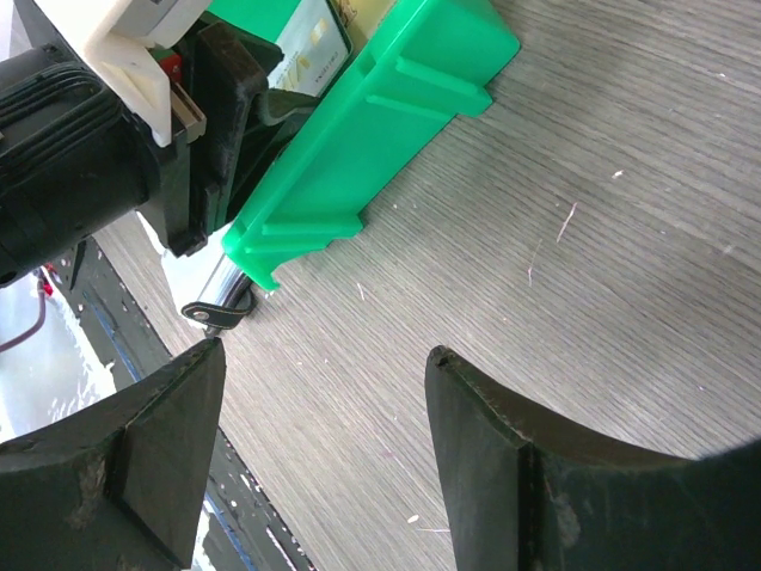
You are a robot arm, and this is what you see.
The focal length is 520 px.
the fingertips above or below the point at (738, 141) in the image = below
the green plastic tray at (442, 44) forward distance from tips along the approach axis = 10 centimeters
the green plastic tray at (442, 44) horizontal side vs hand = right
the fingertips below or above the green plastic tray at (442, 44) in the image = below
